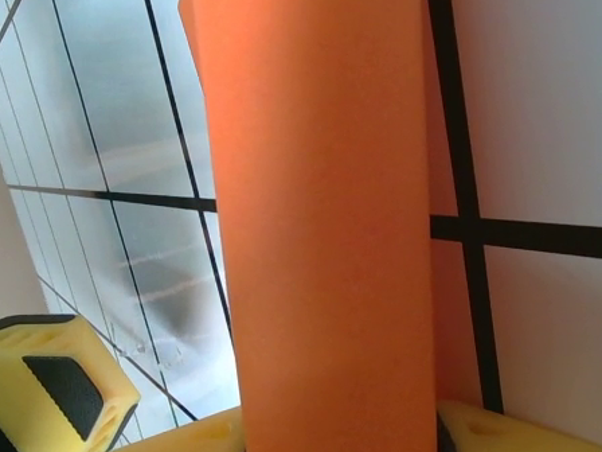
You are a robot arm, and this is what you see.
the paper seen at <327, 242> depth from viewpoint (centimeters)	5.8
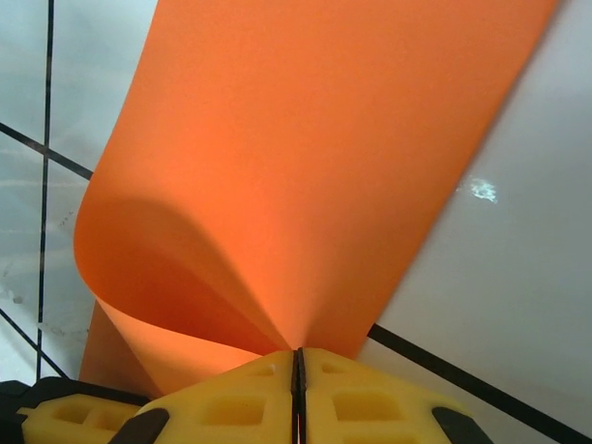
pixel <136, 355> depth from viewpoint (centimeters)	13.4
